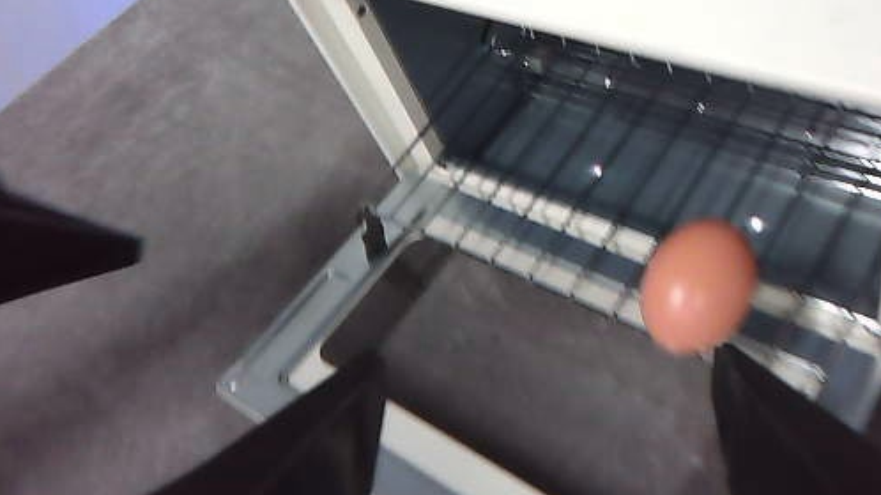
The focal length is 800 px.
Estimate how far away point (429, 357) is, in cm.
44.7
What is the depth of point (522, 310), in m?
0.452
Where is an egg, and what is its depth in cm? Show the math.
Location: (699, 280)
Endpoints: (698, 220), (698, 350)
Size in the image = 350 − 220 = 130 px
Physical size ≈ 5.7 cm
Distance = focal length × physical size ÷ size in the image = 800 × 5.7 ÷ 130 = 35.1 cm
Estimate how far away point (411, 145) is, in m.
0.445
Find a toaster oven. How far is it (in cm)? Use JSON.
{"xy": [621, 2], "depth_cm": 28.1}
